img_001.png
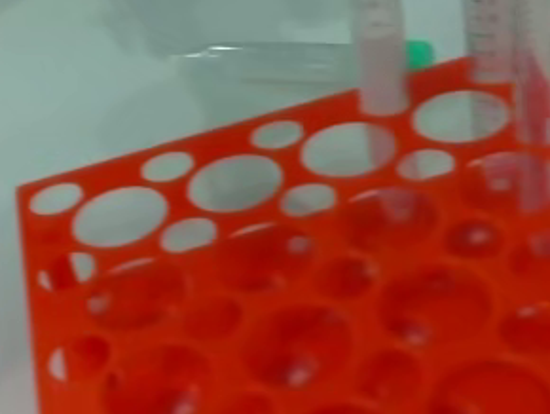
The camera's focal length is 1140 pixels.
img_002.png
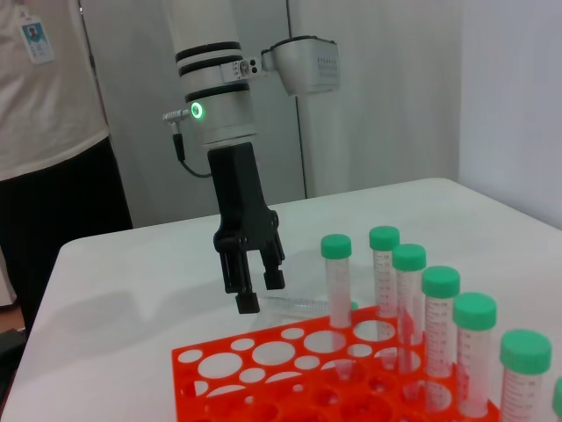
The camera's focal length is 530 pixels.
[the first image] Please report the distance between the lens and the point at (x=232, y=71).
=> Roughly 50.8 cm
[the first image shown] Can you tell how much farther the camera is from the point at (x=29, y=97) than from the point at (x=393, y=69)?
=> Roughly 14.9 cm
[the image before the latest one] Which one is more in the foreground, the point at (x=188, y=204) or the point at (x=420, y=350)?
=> The point at (x=420, y=350)
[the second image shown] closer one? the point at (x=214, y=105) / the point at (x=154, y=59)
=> The point at (x=214, y=105)
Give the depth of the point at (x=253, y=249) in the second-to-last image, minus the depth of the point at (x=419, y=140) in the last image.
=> -96.6 cm
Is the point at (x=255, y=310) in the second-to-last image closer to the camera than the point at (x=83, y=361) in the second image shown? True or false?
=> True
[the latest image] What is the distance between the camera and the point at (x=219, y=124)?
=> Roughly 42.7 cm
